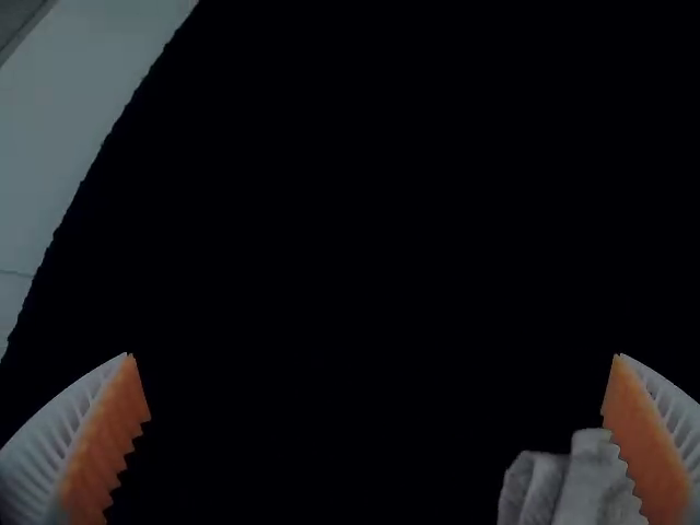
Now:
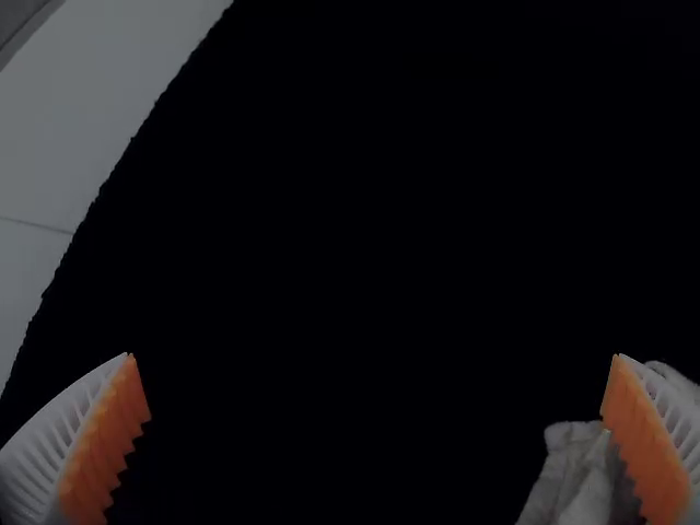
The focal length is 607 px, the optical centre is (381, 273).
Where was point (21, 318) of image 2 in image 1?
out of view
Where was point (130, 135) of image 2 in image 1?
[82, 176]
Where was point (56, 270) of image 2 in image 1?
[18, 315]
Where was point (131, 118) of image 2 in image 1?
[83, 160]
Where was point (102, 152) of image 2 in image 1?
[57, 196]
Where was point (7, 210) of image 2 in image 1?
out of view
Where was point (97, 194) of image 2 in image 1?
[53, 238]
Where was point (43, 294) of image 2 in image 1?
[8, 339]
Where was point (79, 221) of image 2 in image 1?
[38, 265]
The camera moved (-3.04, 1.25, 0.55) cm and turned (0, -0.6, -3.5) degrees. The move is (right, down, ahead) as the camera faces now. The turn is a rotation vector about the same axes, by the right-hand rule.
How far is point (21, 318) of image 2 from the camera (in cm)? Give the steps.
In image 1: out of view, so can't triangulate
Depth by eye ≈ 26.7 cm
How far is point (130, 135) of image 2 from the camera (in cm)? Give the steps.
In image 1: (82, 176)
Lens distortion: too large to triangulate
Depth by eye ≈ 35.2 cm
